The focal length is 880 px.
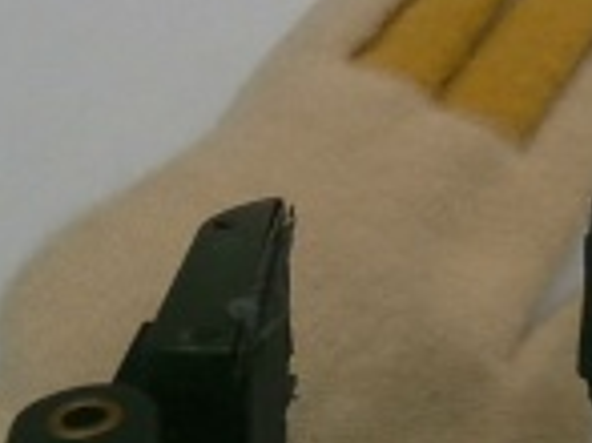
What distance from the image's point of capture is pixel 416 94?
0.186 m

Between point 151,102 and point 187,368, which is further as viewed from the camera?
point 151,102

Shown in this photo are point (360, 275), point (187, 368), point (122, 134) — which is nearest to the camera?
point (187, 368)

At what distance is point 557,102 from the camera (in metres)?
0.184

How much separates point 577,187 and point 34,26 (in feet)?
0.450

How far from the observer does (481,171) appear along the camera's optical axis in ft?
0.568

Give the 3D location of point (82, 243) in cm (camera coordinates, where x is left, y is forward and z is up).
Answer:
(4.2, 18.0, -0.4)

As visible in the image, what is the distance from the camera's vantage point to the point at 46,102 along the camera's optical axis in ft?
0.679

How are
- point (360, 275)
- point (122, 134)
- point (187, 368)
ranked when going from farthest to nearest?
point (122, 134), point (360, 275), point (187, 368)

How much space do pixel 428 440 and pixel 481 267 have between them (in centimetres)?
3.9

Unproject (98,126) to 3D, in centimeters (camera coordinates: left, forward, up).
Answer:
(4.4, 20.0, 2.1)

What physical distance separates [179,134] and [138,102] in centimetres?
1.5

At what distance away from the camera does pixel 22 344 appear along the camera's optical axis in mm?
170

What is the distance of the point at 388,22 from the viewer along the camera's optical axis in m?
0.202

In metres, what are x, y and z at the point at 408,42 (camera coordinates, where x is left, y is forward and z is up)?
(-0.026, 0.194, 0.040)

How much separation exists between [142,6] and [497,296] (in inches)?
4.64

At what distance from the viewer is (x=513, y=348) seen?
0.155 metres

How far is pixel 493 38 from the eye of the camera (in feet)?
0.637

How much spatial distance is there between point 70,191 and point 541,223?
99mm

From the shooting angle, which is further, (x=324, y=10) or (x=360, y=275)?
(x=324, y=10)

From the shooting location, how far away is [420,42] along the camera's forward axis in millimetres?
194

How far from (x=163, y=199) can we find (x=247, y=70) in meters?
0.041

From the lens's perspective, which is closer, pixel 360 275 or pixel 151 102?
pixel 360 275
